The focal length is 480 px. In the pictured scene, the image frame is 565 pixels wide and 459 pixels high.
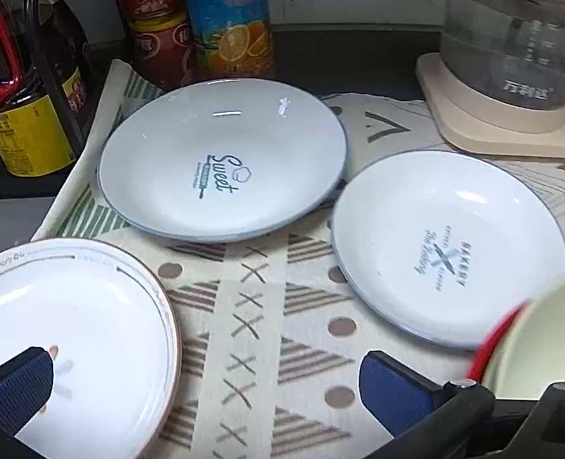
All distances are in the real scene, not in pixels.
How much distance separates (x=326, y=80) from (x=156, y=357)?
32.7 cm

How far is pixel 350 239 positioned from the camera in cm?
31.5

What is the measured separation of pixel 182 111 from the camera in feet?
1.369

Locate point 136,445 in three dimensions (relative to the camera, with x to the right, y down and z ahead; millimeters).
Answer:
(-74, 114, 223)

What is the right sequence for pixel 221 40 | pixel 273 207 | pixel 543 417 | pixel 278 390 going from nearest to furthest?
pixel 543 417, pixel 278 390, pixel 273 207, pixel 221 40

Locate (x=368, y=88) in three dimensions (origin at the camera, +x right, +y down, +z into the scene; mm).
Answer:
(88, -140, 459)

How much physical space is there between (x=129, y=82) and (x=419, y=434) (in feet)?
1.352

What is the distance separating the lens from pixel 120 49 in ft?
1.448

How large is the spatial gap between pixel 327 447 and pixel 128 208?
8.78 inches

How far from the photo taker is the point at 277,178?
384mm

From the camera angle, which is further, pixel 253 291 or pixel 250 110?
pixel 250 110

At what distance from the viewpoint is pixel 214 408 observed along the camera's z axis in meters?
0.259

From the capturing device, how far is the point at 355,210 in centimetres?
33.1

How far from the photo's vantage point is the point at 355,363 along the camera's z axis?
0.277m

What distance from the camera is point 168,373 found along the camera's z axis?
0.251 meters

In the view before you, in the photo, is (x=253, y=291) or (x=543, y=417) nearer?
(x=543, y=417)

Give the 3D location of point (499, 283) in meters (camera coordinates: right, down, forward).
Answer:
(0.153, 0.037, 0.309)

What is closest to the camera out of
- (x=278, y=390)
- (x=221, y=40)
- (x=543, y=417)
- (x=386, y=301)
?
(x=543, y=417)

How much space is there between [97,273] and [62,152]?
13.0 centimetres

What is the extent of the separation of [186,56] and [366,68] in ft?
0.620

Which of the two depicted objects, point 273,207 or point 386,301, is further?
point 273,207

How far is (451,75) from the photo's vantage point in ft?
1.322

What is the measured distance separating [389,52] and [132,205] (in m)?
0.323
